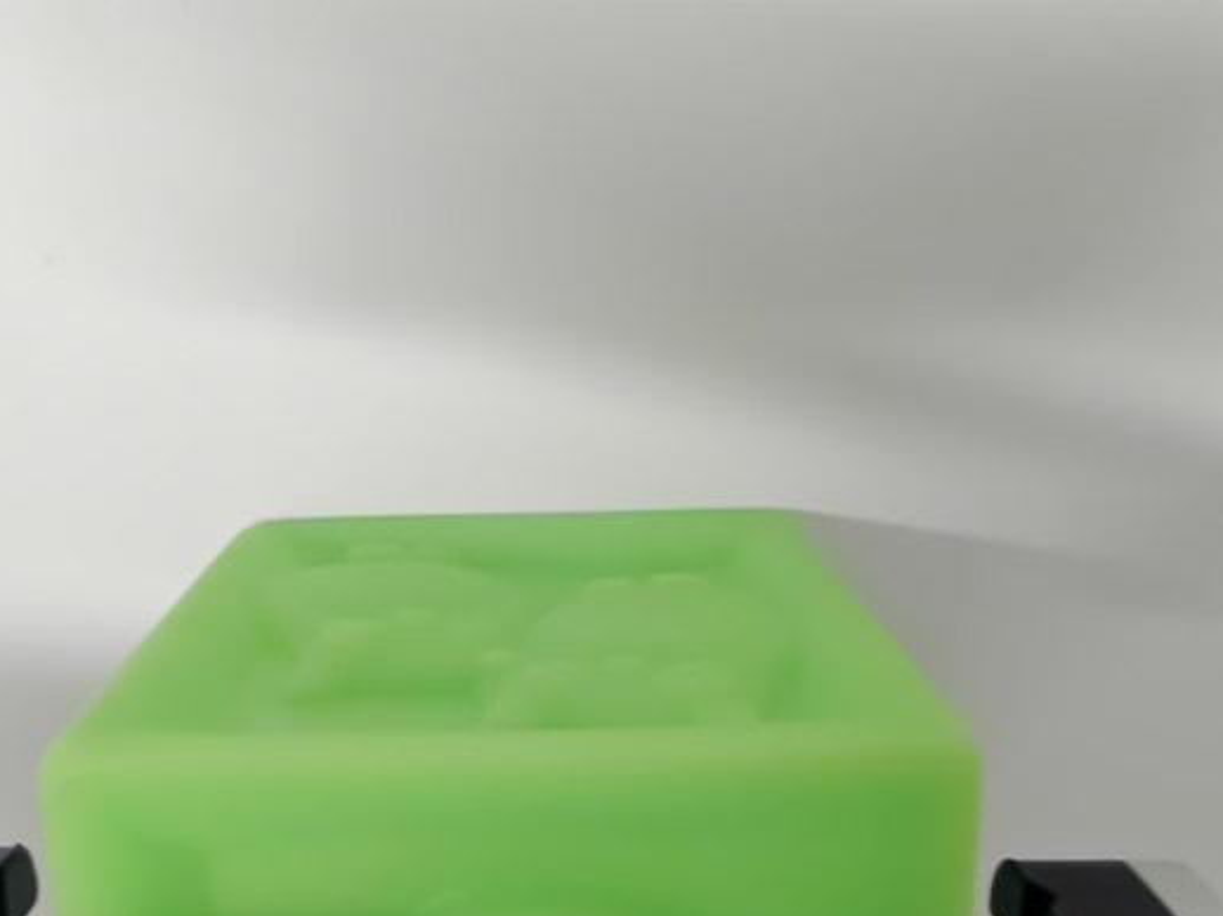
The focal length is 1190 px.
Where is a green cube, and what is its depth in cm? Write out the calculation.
Pixel: (468, 825)
Opposite edges: (48, 822), (973, 822)
Apparent size = 973 - 48 = 925 px
Real size: about 5.3 cm
Depth = focal length * real size / apparent size = 1190 * 5.3 / 925 = 6.8 cm
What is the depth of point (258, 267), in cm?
11.0
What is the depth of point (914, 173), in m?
0.107
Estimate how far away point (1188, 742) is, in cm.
12.2
